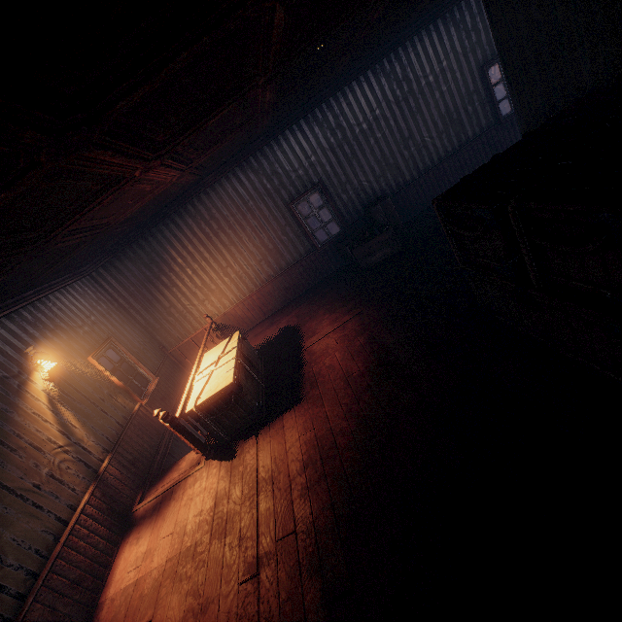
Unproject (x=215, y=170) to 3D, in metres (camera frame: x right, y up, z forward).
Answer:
(-2.37, 3.48, 7.70)

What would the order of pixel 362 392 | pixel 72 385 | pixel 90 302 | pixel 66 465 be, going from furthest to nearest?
pixel 90 302 > pixel 72 385 > pixel 66 465 > pixel 362 392

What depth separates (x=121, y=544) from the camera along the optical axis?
15.9 feet

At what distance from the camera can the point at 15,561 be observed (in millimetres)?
3744

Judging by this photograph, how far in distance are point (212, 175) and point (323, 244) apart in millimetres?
3369

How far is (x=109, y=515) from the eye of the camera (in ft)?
16.3

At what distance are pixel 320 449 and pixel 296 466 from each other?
1.24 ft

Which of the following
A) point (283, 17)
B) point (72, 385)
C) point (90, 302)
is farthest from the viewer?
point (90, 302)

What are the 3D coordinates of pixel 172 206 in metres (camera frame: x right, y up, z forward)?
(-3.52, 2.65, 7.90)

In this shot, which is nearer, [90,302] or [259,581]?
[259,581]

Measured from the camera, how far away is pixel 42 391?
527cm

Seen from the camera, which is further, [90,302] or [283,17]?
[90,302]

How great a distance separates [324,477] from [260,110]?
5.52 m

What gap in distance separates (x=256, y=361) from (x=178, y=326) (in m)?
3.58

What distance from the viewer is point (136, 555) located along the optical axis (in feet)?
14.7

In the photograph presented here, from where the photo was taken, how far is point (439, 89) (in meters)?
8.00

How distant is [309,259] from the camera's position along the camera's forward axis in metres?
8.96

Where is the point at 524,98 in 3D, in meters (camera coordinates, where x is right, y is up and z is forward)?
(3.10, 3.09, 4.52)

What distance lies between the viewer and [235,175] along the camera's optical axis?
312 inches

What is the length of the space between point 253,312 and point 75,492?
5.58 metres

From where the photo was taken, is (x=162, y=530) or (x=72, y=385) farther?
(x=72, y=385)

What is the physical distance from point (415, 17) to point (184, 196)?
21.4ft

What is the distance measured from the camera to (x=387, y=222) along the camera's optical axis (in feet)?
26.0
